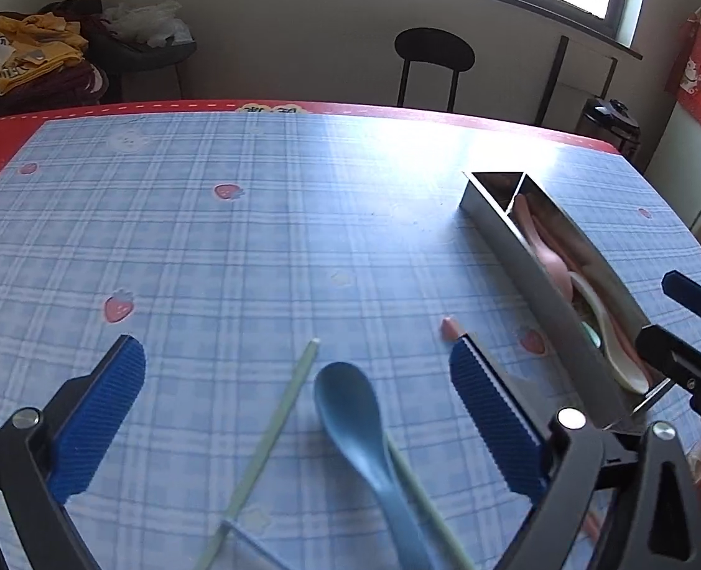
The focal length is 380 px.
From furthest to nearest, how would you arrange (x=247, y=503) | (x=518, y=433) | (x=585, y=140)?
1. (x=585, y=140)
2. (x=247, y=503)
3. (x=518, y=433)

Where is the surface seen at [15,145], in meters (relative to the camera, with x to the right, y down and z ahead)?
(-0.458, -0.178, 0.350)

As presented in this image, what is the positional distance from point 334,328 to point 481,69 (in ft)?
4.321

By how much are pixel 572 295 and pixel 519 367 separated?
106mm

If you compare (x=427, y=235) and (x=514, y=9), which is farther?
(x=514, y=9)

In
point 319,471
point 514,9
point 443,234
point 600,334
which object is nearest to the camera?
point 319,471

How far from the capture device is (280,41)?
3.286 ft

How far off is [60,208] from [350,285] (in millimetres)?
297

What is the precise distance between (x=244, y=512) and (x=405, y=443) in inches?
4.08

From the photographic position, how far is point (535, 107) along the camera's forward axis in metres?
1.337

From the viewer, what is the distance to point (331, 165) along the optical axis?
0.408m

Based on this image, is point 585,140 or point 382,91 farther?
point 382,91

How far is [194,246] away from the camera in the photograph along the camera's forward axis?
0.978 feet

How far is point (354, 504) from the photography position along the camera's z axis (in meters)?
0.194

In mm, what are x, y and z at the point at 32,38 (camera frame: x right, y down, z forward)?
(-716, -546, 504)

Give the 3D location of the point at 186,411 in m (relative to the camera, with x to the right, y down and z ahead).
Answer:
(-0.097, 0.081, 0.211)

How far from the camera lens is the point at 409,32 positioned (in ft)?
3.039

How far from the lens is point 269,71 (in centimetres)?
106.9

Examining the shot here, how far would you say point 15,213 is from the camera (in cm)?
27.9

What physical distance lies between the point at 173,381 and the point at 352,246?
0.183 metres

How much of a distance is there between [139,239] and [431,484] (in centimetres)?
29.2

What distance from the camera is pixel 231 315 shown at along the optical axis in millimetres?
263

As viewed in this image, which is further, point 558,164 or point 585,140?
point 585,140
